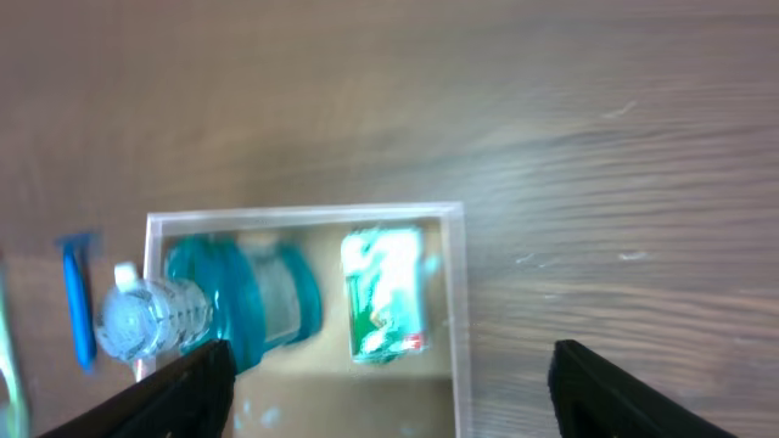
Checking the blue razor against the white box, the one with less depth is the white box.
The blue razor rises 0.6 inches from the work surface.
